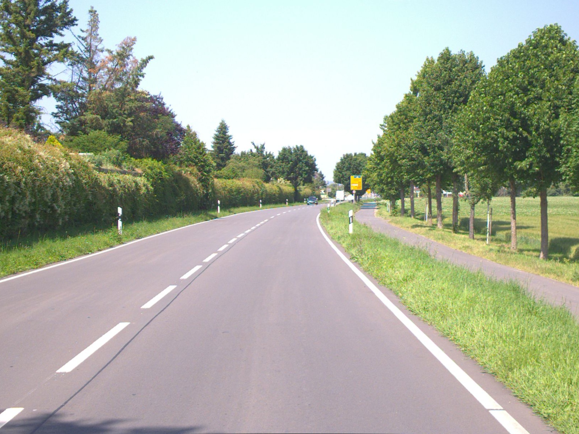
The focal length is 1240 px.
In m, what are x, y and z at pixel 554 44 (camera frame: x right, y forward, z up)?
(9.71, 45.41, 6.28)

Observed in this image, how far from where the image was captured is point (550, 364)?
981 centimetres

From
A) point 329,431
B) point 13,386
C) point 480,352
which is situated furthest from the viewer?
point 480,352

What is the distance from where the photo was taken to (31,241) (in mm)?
32732

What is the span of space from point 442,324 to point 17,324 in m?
5.03

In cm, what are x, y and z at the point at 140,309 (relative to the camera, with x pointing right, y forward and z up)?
(-197, 1639, -122)

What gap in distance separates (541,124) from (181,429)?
37364mm

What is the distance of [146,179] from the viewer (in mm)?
57363

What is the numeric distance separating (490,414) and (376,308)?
8061 mm

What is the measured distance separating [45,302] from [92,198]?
1074 inches

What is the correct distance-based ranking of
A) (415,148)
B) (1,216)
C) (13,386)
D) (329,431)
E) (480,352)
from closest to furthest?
(329,431) < (13,386) < (480,352) < (1,216) < (415,148)

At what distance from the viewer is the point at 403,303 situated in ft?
57.6

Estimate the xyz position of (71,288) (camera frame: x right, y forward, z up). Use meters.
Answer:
(-3.54, 20.13, -1.15)

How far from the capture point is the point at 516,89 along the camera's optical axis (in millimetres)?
44608

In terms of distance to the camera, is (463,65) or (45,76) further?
(463,65)

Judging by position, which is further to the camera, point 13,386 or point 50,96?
point 50,96

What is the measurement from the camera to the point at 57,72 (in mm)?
67854

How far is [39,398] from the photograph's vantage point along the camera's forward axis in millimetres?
9277

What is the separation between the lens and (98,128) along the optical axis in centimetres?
6867

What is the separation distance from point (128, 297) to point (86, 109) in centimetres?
5419

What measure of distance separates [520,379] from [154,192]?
49462 mm

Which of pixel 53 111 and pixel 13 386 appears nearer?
pixel 13 386

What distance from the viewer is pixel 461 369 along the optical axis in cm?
1096
